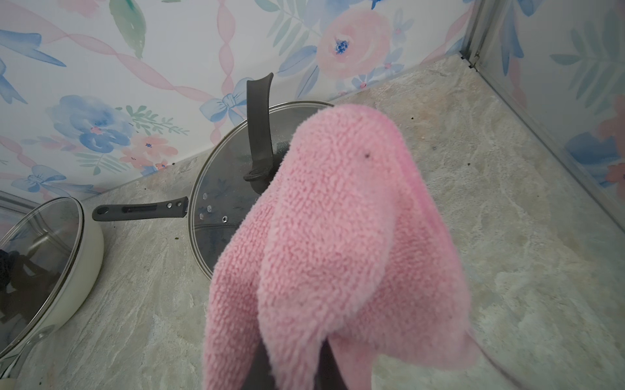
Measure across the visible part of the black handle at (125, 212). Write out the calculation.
Physical size ≈ 16.9 cm
Edge pixels: (92, 216), (187, 206)
Size in pixels = √((187 − 92)² + (216 − 206)²) = 96 px
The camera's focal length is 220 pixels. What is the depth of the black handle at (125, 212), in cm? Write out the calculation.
Depth = focal length × physical size / size in pixels = 220 × 16.9 / 96 = 38.7 cm
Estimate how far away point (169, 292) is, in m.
0.41
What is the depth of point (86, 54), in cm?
37.7
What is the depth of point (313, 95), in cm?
50.7
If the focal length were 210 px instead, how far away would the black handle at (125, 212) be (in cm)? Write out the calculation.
Depth = focal length × physical size / size in pixels = 210 × 16.9 / 96 = 37.0 cm
